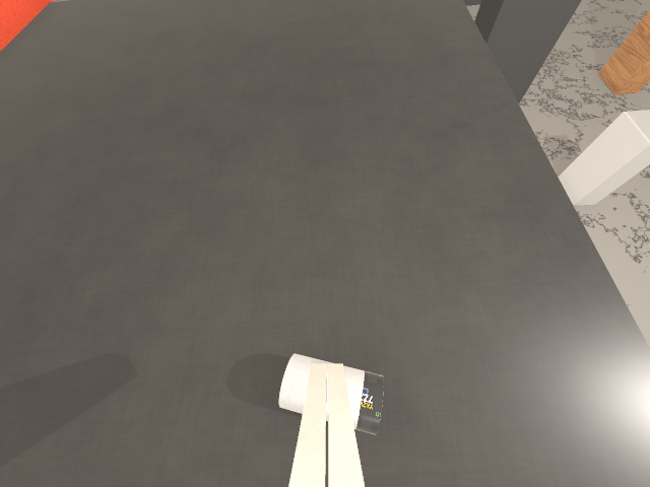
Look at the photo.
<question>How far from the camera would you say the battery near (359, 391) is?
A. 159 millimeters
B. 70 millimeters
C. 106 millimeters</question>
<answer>A</answer>
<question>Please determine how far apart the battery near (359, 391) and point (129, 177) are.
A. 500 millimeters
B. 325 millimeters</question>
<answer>B</answer>
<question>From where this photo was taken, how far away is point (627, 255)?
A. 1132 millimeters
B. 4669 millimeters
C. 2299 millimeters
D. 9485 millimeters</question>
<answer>A</answer>
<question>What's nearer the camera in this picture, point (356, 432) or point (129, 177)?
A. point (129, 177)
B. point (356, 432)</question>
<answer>B</answer>
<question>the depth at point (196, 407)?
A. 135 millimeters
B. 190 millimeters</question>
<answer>B</answer>
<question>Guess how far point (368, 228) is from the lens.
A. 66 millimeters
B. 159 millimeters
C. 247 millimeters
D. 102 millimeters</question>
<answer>C</answer>
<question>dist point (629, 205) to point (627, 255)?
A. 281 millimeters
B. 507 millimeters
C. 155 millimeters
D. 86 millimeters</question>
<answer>A</answer>
